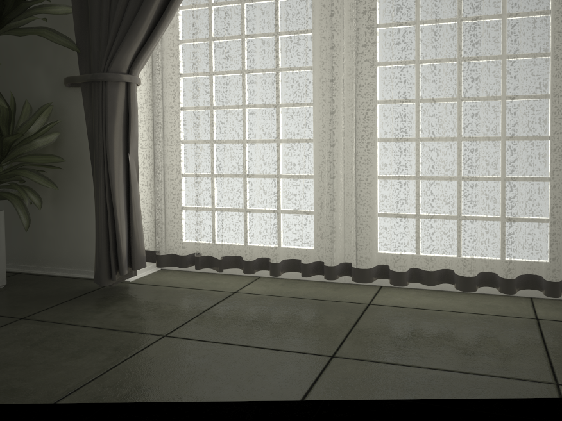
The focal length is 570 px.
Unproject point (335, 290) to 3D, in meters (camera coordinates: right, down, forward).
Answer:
(0.24, 0.35, 2.52)

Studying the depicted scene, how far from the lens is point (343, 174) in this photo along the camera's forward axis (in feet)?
7.54

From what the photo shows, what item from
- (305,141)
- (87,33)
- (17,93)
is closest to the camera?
(305,141)

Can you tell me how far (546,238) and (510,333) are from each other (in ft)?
1.20

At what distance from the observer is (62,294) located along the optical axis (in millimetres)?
2500

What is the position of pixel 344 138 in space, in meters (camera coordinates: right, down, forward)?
(0.26, -0.29, 2.28)

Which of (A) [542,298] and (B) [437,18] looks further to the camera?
(A) [542,298]

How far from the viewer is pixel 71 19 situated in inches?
106

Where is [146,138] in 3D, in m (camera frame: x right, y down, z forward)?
(-0.62, -0.33, 2.61)

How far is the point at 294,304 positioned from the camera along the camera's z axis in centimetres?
231

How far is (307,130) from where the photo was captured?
2270 mm

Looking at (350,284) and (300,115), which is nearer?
(300,115)

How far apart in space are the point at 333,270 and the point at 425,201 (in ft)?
1.49

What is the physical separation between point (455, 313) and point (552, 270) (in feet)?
1.25

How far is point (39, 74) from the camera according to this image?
9.16 feet

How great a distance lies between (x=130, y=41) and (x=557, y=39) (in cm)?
160

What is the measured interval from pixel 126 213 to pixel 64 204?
620mm

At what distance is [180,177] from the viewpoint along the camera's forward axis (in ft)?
8.21

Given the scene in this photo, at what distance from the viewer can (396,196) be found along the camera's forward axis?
2160 millimetres

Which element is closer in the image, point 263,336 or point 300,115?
point 263,336

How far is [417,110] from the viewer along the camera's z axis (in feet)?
7.10

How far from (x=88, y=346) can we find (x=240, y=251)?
2.67 feet

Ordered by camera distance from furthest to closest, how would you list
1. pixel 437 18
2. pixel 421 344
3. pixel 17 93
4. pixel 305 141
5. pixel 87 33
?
pixel 17 93 → pixel 87 33 → pixel 305 141 → pixel 437 18 → pixel 421 344
